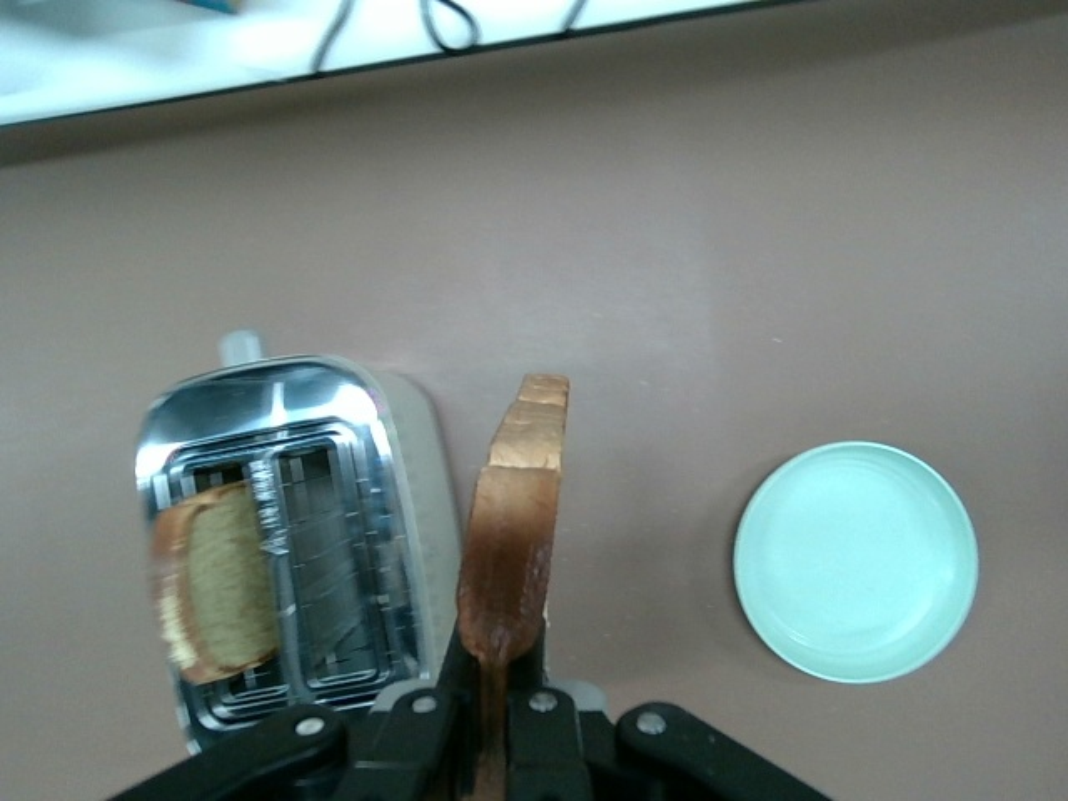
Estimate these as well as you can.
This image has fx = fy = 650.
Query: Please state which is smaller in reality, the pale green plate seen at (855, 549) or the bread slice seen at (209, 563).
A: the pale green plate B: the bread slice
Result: B
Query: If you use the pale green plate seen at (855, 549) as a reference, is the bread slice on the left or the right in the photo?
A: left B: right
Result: A
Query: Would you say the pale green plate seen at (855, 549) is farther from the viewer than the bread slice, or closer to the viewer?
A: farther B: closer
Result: A
